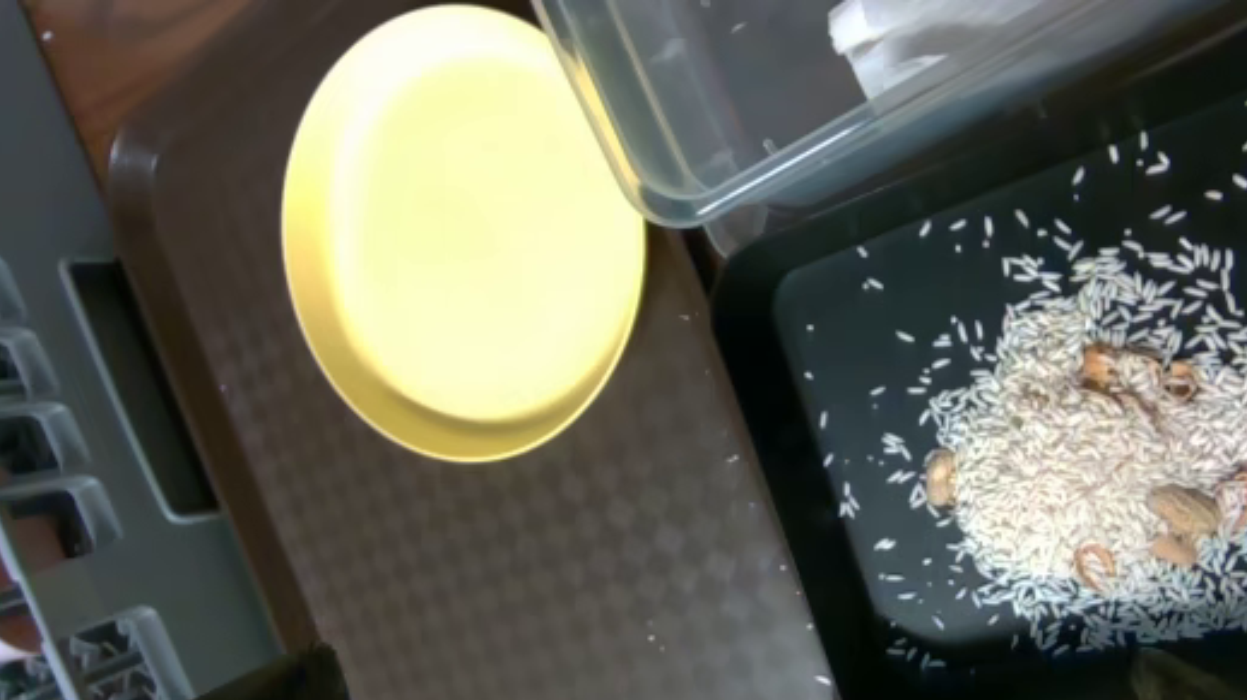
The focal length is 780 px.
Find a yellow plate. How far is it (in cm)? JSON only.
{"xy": [458, 220], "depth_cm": 34.1}
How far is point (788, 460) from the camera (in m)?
0.30
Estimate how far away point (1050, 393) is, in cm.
26.6
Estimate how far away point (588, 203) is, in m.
0.32
